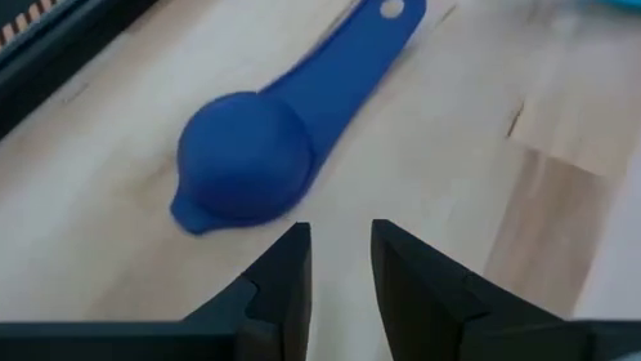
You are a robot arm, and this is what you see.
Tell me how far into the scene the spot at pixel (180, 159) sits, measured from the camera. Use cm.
~14.7 cm
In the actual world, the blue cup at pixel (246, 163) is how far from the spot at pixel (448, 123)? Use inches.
~3.2 in
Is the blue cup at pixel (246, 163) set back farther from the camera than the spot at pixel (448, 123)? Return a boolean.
false
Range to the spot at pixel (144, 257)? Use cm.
~14.7 cm
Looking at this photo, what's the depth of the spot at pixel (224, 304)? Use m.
~0.063 m
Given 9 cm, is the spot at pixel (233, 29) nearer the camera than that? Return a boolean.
false
